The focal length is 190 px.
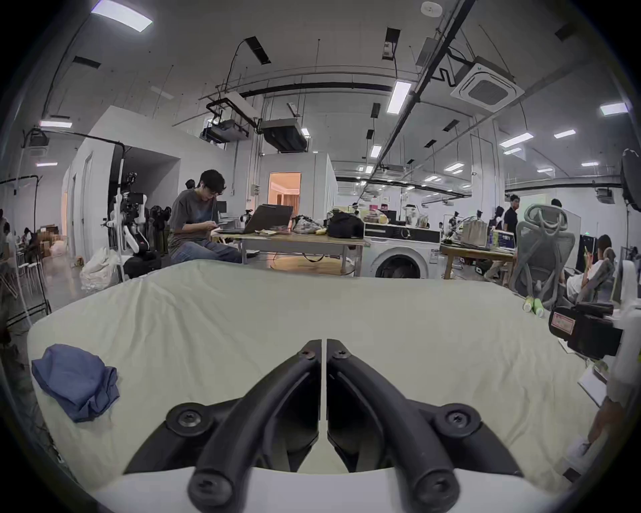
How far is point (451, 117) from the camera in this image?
15.073ft

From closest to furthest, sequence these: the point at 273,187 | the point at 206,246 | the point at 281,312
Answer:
the point at 281,312 < the point at 206,246 < the point at 273,187

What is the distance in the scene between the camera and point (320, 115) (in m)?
6.04

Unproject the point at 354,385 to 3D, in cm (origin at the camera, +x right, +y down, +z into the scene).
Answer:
(1.4, 5.6, 7.0)

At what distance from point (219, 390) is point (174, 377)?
95 mm

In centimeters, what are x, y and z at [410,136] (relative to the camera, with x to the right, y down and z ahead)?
(397.0, -537.6, 676.6)

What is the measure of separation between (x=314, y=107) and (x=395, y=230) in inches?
262.62

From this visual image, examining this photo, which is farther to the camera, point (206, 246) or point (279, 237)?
point (206, 246)

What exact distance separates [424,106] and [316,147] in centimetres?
465.6

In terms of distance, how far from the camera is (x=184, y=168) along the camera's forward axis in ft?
11.80

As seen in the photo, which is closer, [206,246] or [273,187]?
[206,246]

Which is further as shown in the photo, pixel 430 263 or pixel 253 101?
pixel 253 101

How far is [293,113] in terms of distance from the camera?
562.4 cm

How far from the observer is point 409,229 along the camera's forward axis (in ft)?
4.02

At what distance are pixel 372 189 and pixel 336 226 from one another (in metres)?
7.16

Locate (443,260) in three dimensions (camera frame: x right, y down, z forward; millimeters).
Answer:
(958, 28, 1287)

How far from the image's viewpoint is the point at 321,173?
5894mm

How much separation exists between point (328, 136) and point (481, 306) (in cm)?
842.3

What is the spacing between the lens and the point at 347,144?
282.75 inches

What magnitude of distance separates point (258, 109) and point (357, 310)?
6.55m

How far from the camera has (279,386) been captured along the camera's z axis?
0.219 ft

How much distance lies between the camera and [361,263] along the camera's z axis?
1308 mm

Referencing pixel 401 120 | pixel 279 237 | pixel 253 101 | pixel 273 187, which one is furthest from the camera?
pixel 273 187
